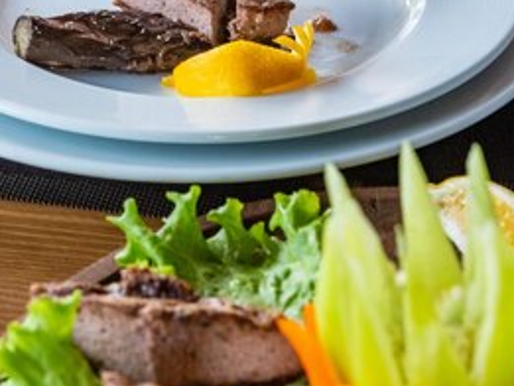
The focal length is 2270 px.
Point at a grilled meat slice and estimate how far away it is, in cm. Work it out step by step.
Position in the image: (184, 341)
Edges: (75, 323), (298, 361)
Size in the image = sqrt((298 - 75)^2 + (361 - 323)^2) = 226 px
Actual size ≈ 7.2 cm
Distance = focal length * actual size / size in the image = 2270 * 7.2 / 226 = 72.3 cm
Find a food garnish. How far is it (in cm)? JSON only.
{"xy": [438, 345], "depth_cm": 67.0}
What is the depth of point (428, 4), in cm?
102.7
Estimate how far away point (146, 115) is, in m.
0.903
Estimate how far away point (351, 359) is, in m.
0.684
